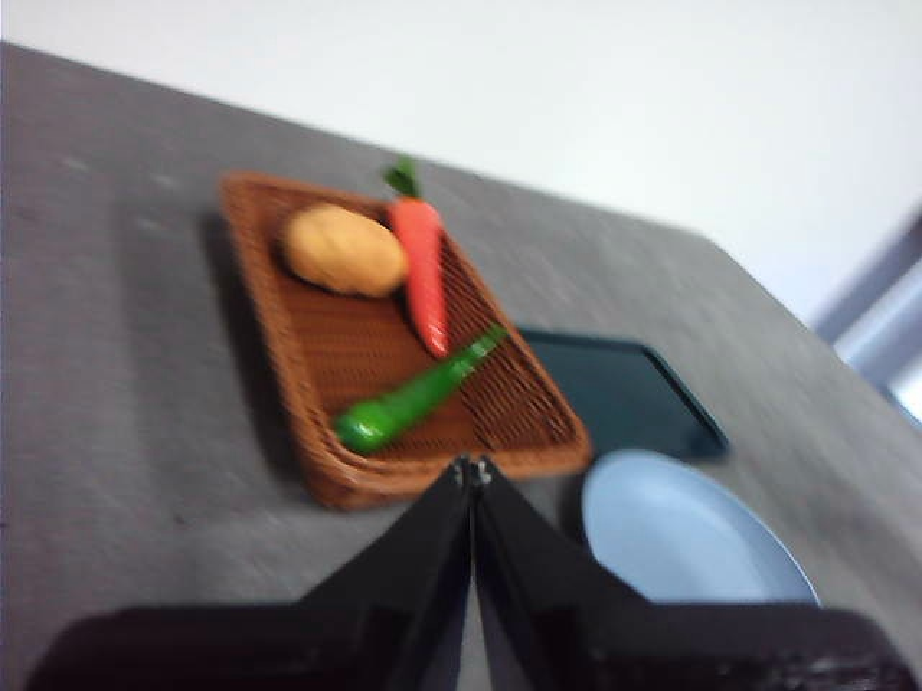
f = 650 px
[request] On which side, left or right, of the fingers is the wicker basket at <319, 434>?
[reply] Left
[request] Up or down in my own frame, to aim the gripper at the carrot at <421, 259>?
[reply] Down
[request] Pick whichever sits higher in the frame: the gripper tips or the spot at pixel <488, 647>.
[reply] The gripper tips
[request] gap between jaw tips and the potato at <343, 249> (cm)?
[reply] About 36.6 cm
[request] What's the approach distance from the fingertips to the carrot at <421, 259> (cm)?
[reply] About 39.0 cm
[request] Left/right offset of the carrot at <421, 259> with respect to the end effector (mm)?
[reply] Left: 40 mm
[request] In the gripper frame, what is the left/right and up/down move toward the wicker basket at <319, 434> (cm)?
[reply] Left: 7.5 cm, then down: 8.1 cm
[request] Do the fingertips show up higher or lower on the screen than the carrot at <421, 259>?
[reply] Lower
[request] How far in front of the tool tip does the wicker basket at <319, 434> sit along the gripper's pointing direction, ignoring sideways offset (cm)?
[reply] About 17.1 cm
